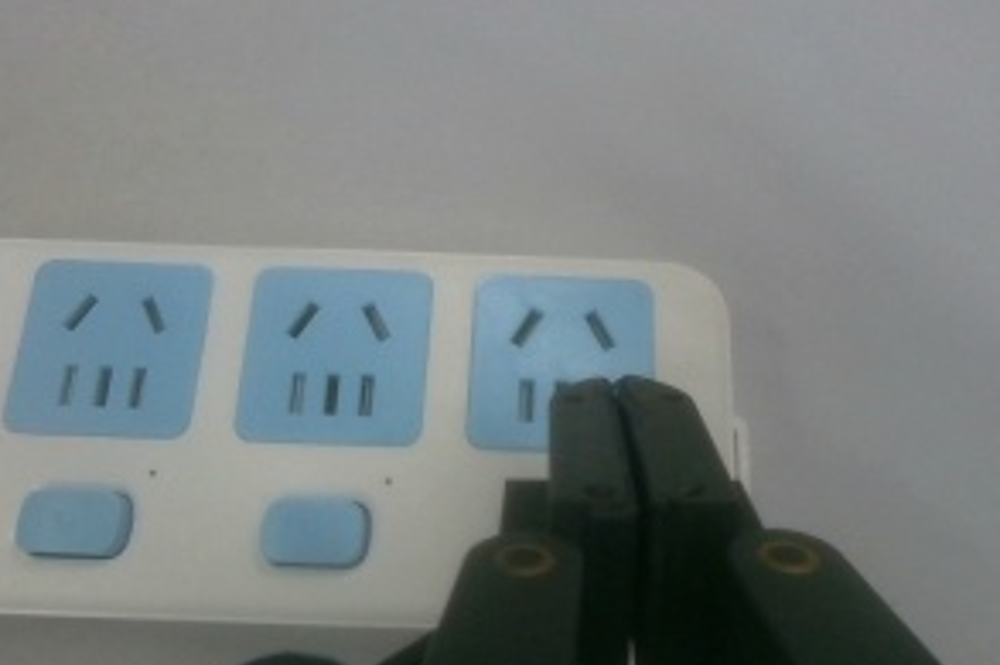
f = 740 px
Jaw opening for the blue switch near (x=73, y=520)? In centimetres, please.
Answer:
1.2
How long is the blue switch near (x=73, y=520)? In centimetres, please.
Answer:
1.9
How far away does the blue switch near (x=73, y=520) sit from the point where this was shot? In centimetres, please.
Answer:
12.7
